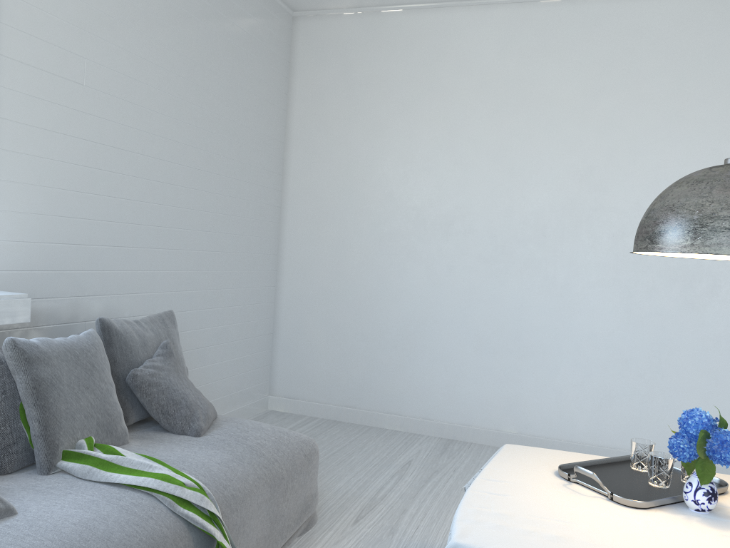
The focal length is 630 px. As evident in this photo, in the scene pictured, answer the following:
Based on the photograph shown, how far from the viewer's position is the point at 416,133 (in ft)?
17.9

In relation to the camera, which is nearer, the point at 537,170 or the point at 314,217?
the point at 537,170

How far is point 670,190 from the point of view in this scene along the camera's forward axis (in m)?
2.08

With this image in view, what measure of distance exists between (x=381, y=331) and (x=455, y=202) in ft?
4.25

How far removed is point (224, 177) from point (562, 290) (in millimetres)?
2834

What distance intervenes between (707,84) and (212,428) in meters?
4.28

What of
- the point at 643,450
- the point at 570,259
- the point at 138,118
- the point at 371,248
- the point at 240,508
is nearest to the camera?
the point at 643,450

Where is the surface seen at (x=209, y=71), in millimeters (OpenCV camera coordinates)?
(-1145, -1570, 4645)

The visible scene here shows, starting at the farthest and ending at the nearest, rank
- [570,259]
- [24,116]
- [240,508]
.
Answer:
[570,259], [24,116], [240,508]

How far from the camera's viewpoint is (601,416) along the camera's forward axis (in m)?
5.02

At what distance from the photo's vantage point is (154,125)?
4.12m

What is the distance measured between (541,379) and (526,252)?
1043 millimetres

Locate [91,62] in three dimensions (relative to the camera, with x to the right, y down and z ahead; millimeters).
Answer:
(-1543, -1258, 3568)

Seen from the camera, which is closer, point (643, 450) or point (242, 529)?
point (643, 450)

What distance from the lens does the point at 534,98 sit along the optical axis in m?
5.13

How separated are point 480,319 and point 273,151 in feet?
7.74

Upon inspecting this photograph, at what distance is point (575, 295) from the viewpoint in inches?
199

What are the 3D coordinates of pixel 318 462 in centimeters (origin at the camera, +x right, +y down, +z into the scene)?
(-26, 100, 357)

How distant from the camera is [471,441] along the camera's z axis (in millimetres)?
5333

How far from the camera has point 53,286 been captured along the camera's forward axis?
3442 mm

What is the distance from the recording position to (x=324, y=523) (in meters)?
3.54

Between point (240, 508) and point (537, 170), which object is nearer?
point (240, 508)

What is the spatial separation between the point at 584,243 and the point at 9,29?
161 inches
